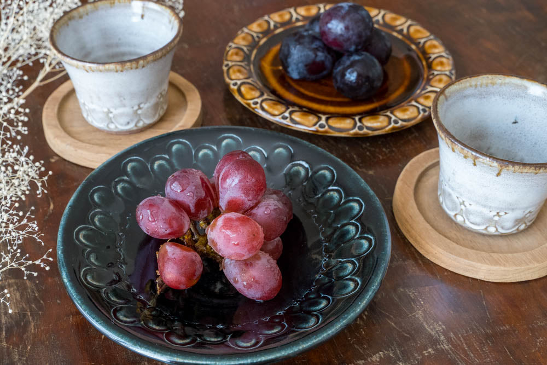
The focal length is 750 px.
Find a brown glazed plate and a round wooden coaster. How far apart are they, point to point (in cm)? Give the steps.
Brown glazed plate: at (321, 96), depth ~ 52.3 cm
Round wooden coaster: at (103, 142), depth ~ 49.5 cm
Gap across the image ~ 14.9 cm
Depth gap = 52.3 - 49.5 = 2.8 cm
Straight-line distance = sqrt(gap across the image**2 + depth gap**2) = sqrt(14.9**2 + 2.8**2) = 15.2 cm
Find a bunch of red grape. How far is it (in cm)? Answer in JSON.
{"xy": [226, 230], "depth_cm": 37.7}
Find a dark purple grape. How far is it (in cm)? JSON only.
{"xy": [305, 56], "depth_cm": 52.1}
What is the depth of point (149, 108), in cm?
49.6
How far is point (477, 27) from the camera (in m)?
0.618
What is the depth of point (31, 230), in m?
0.443
